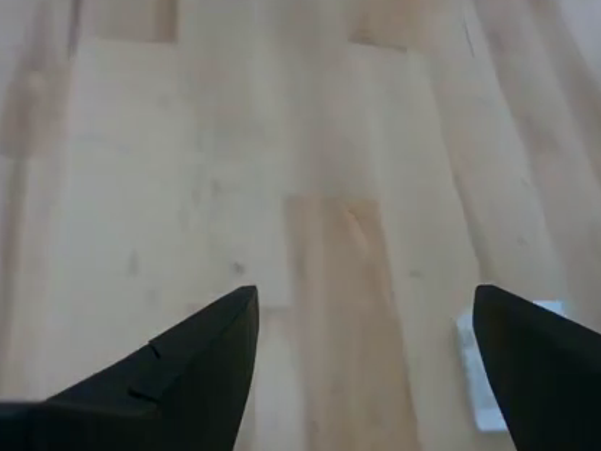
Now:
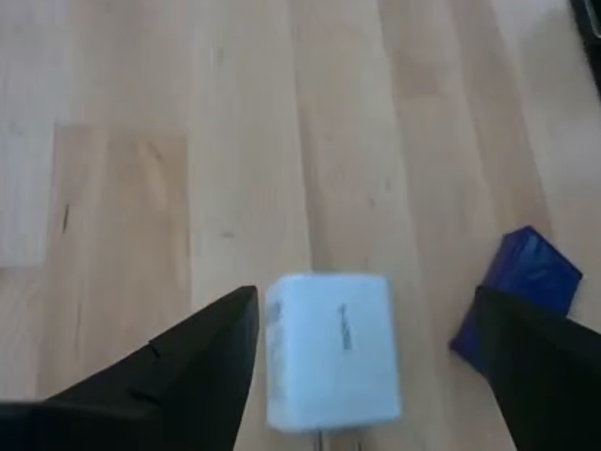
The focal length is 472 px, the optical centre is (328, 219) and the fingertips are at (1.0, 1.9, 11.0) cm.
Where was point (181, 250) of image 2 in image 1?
[387, 290]
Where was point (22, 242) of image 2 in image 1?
[273, 288]
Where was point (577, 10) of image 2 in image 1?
out of view
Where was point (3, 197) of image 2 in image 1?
[255, 253]
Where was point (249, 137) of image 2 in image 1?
[419, 195]
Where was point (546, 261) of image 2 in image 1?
out of view
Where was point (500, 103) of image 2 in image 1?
out of view
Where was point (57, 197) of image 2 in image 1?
[293, 253]
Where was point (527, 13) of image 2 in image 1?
out of view
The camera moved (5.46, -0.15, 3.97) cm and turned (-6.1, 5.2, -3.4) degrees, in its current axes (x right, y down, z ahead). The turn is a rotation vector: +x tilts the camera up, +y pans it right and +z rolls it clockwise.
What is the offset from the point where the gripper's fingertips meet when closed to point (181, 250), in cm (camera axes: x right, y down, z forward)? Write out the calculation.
Match in image 1: (387, 290)
Lens distortion: small
Corrected for the turn = (387, 290) rotated by (6.1, -5.2, 3.4) degrees = (341, 241)
Shift in x = 341 - 181 = 160 px
Pixels from centre = 341 - 328 = 13 px
Depth = (focal length × move right - pixels from centre × move ahead) / shift = (472 × 5.46 - 13 × 3.97) / 160 = (2577.12 - 51.61) / 160 = 2525.51 / 160 = 15.8 cm
Right of the camera = (x - centre x) × depth / focal length = (181 - 328) × 15.8 / 472 = -4.9 cm
Down from the camera = (y - centre y) × depth / focal length = (250 - 219) × 15.8 / 472 = 1.0 cm
Offset = (right, down, depth) - fingertips = (-4.9, 1.0, 15.8) - (1.0, 1.9, 11.0) = (-5.9, -0.9, 4.8) cm
Would the fingertips close on that exact spot? no
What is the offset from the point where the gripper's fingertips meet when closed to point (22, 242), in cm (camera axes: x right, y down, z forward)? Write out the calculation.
Match in image 1: (273, 288)
Lens distortion: small
Corrected for the turn = (273, 288) rotated by (6.1, -5.2, 3.4) degrees = (227, 233)
Shift in x = 227 - 22 = 205 px
Pixels from centre = 227 - 328 = -101 px
Depth = (focal length × move right - pixels from centre × move ahead) / shift = (472 × 5.46 - (-101) × 3.97) / 205 = (2577.12 - (-400.97)) / 205 = 2978.09 / 205 = 14.5 cm
Right of the camera = (x - centre x) × depth / focal length = (22 - 328) × 14.5 / 472 = -9.4 cm
Down from the camera = (y - centre y) × depth / focal length = (242 - 219) × 14.5 / 472 = 0.7 cm
Offset = (right, down, depth) - fingertips = (-9.4, 0.7, 14.5) - (1.0, 1.9, 11.0) = (-10.4, -1.2, 3.5) cm
Would the fingertips close on that exact spot? no
